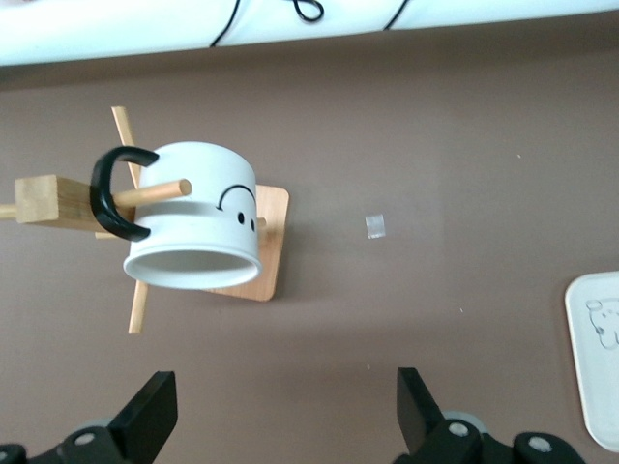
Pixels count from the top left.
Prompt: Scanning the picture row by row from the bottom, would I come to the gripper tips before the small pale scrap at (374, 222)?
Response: Yes.

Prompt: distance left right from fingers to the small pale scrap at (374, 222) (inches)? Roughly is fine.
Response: About 4 inches to the right.

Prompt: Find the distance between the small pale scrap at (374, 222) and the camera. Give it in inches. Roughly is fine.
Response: Maybe 21 inches.

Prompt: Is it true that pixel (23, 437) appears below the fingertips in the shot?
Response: Yes.

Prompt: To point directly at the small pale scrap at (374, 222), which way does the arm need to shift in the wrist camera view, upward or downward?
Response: Up, in the camera frame.

